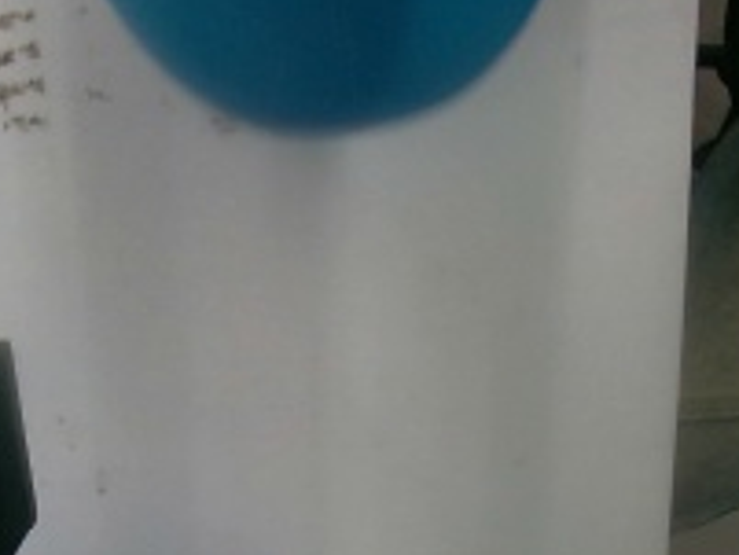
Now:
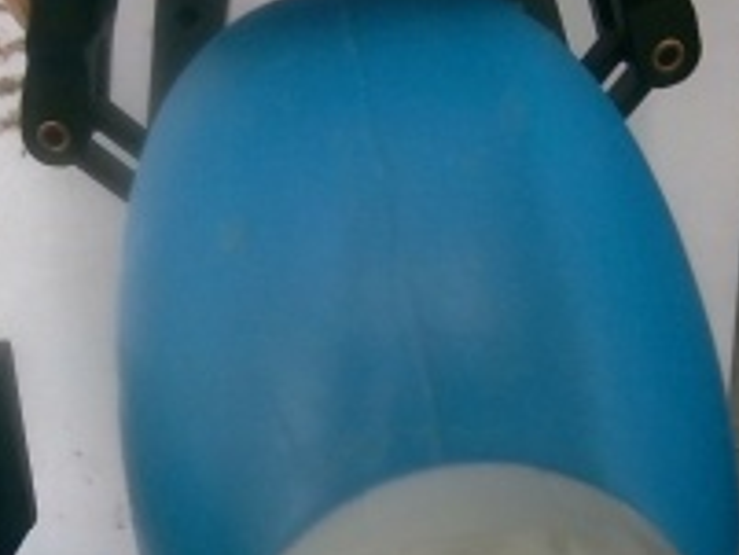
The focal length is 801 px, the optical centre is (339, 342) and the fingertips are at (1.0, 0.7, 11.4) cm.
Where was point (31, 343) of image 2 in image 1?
[18, 314]
